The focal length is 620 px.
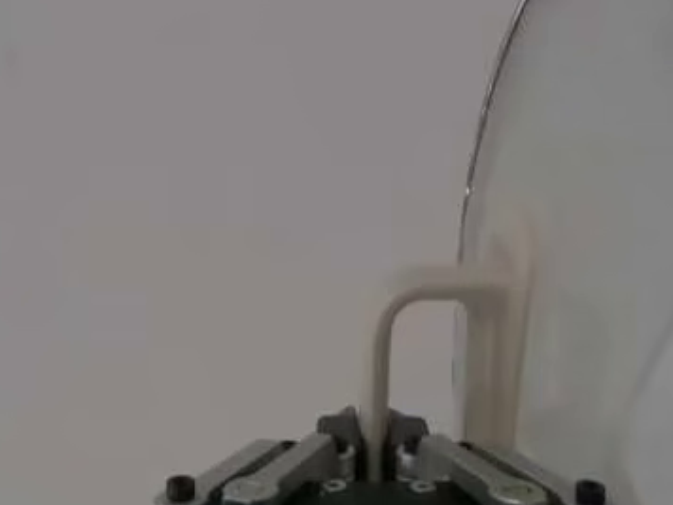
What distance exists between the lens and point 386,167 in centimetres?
43.2

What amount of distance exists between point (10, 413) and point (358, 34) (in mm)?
371

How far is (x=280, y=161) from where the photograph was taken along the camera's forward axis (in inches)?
17.25

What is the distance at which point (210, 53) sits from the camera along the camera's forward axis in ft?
1.434

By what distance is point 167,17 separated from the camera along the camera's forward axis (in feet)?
1.442

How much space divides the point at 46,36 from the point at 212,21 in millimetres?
123

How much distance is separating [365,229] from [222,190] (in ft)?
0.346

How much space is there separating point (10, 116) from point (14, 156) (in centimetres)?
2.9

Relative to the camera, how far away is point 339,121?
433 millimetres

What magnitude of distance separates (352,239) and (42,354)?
0.242 meters

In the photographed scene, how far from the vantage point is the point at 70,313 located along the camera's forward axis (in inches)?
17.67

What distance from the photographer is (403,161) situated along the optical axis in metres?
0.431

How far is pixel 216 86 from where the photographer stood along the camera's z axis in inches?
17.23

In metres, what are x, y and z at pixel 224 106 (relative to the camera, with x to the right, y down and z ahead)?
(-0.079, -0.101, 0.438)

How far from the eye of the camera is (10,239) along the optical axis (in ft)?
1.466

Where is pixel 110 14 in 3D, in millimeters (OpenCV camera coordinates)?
(-160, -168, 443)

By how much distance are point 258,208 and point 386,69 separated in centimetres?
13.0

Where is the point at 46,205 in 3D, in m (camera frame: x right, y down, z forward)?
(-0.210, -0.034, 0.448)
